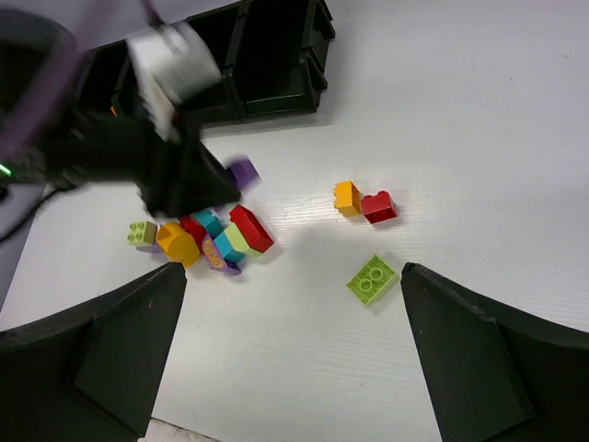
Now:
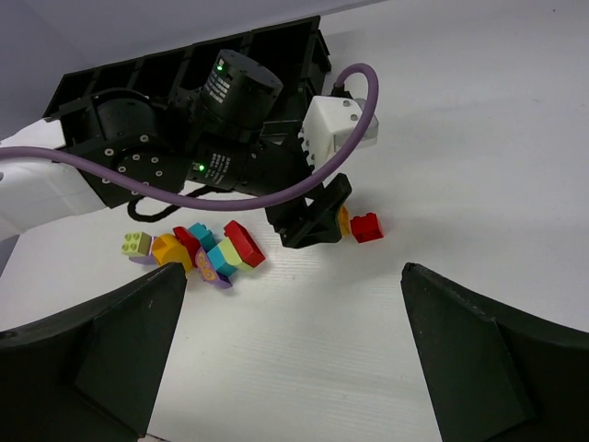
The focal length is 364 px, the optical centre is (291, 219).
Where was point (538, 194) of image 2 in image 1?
[568, 163]
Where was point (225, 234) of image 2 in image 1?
[231, 219]
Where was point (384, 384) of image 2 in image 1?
[402, 371]
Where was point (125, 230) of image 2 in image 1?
[131, 219]
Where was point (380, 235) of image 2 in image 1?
[393, 214]
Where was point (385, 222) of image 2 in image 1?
[398, 200]
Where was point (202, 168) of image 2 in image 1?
moved
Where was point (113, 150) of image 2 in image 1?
moved
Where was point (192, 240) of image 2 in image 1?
[198, 228]
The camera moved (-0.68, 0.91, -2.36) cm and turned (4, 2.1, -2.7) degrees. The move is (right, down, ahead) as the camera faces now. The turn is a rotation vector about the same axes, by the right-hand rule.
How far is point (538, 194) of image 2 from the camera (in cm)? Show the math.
Same point in image 1: (568, 163)
Lens distortion: small
Corrected for the turn = (568, 163) rotated by (-4, -2.1, 2.7) degrees = (547, 202)
Disparity in x = 547 - 538 = 9 px, too small to triangulate
Depth by eye ≈ 38.7 cm
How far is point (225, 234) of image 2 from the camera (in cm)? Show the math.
Same point in image 1: (231, 219)
Lens distortion: small
Corrected for the turn = (231, 219) rotated by (-4, -2.1, 2.7) degrees = (217, 241)
Disparity in x = 217 - 225 = -8 px, too small to triangulate
Depth by eye ≈ 49.3 cm
